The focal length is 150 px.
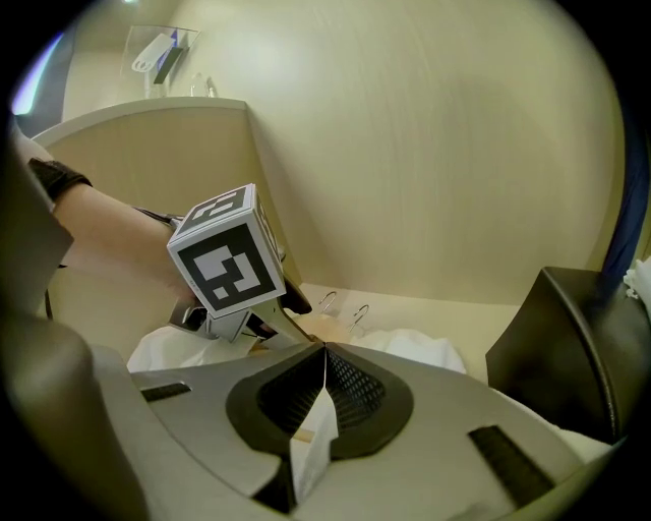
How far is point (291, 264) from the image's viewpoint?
0.447 meters

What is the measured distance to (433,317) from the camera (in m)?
0.292

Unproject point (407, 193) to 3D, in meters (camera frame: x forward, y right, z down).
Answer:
(0.235, 0.139, -0.119)

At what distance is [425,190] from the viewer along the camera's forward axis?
0.218m

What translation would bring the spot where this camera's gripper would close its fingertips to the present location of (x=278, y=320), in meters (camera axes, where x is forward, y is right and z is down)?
(0.030, -0.039, 0.001)

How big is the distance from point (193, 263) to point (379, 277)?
0.350 m

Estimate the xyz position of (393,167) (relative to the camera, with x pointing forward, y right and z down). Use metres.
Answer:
(0.222, 0.111, -0.160)

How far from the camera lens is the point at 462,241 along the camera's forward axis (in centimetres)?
22.7

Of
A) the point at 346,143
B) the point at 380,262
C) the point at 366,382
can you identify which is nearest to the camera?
the point at 366,382

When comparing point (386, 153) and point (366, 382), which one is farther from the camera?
point (386, 153)

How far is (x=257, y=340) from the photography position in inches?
5.22

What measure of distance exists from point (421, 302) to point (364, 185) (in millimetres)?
292

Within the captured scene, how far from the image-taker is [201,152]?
0.684 feet

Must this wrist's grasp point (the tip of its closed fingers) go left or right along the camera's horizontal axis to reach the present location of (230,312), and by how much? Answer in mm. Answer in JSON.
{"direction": "left", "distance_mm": 66}

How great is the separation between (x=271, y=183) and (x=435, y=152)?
35.1 cm

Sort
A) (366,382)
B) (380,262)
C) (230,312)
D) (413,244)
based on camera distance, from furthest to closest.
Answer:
(380,262)
(413,244)
(230,312)
(366,382)

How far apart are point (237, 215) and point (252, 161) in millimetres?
349

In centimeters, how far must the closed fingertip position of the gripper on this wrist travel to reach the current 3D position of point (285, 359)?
3.2

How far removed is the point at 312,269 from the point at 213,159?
0.358 m

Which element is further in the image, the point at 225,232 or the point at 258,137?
the point at 258,137

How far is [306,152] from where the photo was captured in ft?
0.883

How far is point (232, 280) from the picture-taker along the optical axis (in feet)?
0.297

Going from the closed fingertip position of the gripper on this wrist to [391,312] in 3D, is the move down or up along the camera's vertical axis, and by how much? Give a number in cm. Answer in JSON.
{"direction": "down", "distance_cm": 6.6}

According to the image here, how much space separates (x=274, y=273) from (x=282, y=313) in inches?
2.52

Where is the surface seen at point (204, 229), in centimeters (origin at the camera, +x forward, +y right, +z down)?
(7.2, -6.8, -1.9)

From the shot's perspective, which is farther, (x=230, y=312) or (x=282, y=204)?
(x=282, y=204)

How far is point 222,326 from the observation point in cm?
11.3
